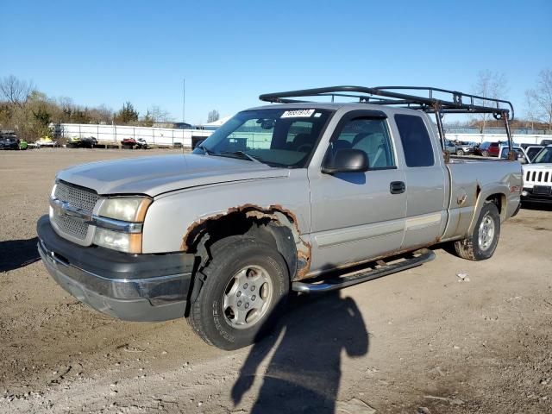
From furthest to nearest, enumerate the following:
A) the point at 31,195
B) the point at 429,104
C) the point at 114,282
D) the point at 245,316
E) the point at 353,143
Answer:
the point at 31,195 → the point at 429,104 → the point at 353,143 → the point at 245,316 → the point at 114,282

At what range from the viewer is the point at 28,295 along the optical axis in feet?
15.3

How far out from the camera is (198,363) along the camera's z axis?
3.48 meters

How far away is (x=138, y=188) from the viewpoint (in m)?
3.19

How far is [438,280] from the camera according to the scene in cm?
564

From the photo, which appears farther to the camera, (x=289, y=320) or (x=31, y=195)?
(x=31, y=195)

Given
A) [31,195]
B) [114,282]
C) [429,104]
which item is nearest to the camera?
[114,282]

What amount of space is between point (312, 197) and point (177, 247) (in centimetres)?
127

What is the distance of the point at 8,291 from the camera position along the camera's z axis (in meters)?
4.71

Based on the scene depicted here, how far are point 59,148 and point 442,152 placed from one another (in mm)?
46445

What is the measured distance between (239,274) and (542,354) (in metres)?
2.52

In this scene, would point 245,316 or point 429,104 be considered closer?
point 245,316

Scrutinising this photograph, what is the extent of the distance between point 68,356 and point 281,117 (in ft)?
9.29

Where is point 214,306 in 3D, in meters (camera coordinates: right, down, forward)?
(-0.46, 0.74, 3.45)

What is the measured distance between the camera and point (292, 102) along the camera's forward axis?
5.84m

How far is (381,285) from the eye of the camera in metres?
5.37

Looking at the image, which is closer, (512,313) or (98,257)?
(98,257)

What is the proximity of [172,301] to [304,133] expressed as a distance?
78.8 inches

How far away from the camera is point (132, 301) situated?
308 cm

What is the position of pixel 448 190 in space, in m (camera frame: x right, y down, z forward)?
(1.96, -0.19, 5.31)

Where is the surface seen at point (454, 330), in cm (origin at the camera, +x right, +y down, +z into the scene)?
(160, 111, 420)

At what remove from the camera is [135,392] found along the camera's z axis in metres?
3.08

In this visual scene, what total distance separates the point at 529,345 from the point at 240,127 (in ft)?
11.1
